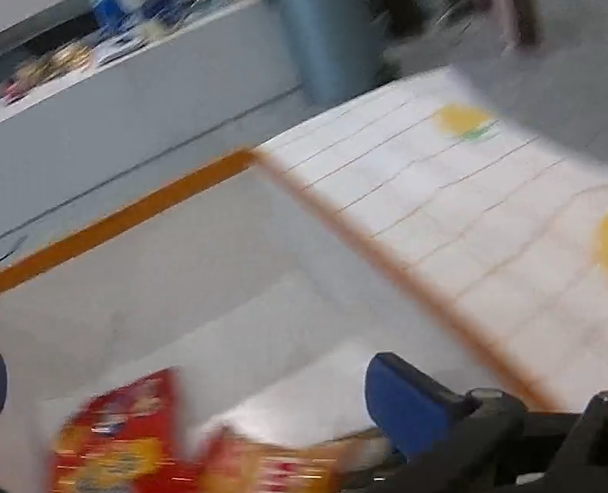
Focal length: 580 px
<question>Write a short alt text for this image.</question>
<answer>Blurry close view of colourful snack-like packets near a black and blue gripper, beside a checked white cloth.</answer>
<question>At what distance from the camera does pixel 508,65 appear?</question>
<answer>About 1.452m.</answer>
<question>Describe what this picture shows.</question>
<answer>A blurry view from a gripper shows shiny red and yellow packets on a pale surface with orange-brown edging, next to a white cloth with a line grid and yellow patches.</answer>
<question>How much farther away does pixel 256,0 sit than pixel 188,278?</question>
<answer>About 1.095m.</answer>
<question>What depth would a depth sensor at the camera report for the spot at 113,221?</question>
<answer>About 0.335m.</answer>
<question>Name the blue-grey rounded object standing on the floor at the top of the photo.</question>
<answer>Possibly a bin</answer>
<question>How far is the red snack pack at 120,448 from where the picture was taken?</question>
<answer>About 0.293m.</answer>
